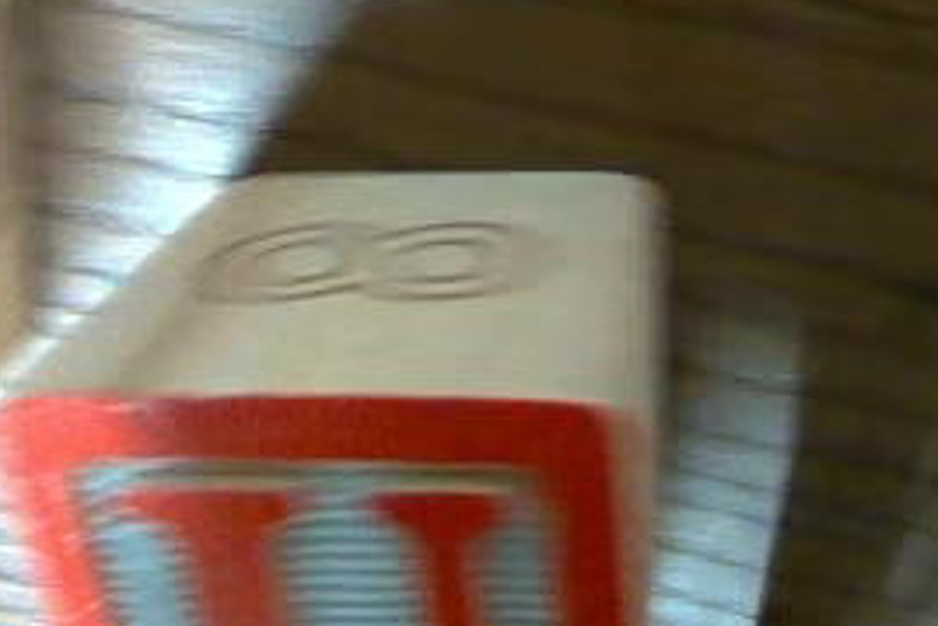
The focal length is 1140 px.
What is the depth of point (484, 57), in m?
0.073
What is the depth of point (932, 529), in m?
0.088
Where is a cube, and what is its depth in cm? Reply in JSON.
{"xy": [323, 449], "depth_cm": 5.1}
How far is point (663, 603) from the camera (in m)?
0.093
